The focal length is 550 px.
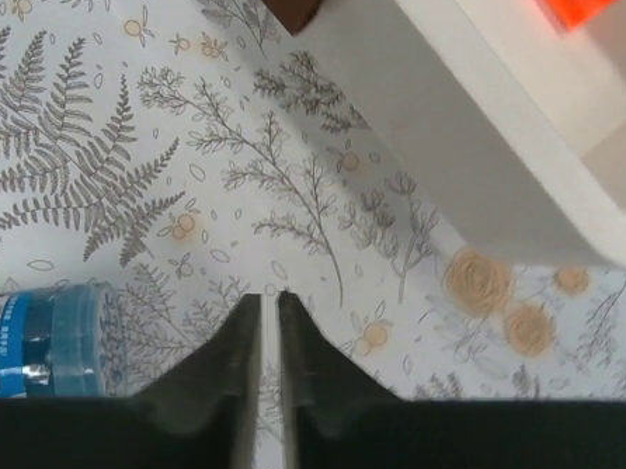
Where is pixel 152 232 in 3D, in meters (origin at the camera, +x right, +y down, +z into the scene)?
(-0.083, -0.001, 0.280)

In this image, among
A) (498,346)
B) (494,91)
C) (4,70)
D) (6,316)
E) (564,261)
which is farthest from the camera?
(498,346)

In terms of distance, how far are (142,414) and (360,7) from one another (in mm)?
157

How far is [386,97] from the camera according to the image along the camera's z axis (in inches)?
7.69

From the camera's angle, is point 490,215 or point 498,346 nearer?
point 490,215

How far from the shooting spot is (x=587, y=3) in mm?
216

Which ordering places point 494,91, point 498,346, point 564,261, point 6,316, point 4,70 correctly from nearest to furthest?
point 494,91, point 564,261, point 6,316, point 4,70, point 498,346

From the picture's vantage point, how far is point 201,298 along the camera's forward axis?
11.16 inches

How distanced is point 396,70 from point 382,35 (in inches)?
0.50

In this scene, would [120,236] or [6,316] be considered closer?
[6,316]

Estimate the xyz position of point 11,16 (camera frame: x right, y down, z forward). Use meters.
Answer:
(-0.155, -0.113, 0.272)

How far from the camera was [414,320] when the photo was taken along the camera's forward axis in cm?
30.4

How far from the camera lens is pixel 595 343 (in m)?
0.32

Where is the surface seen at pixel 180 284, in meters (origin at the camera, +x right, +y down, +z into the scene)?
(-0.069, 0.026, 0.282)

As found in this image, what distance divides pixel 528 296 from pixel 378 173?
110mm

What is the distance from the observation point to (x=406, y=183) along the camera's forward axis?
1.006 feet

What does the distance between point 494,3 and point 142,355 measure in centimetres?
22.8

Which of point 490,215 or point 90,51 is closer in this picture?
point 490,215

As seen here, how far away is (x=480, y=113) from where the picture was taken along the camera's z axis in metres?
0.15

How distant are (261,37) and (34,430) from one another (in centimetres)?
28.9

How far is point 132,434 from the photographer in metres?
0.03

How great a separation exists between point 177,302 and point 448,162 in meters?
0.16

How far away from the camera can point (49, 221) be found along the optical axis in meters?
0.27
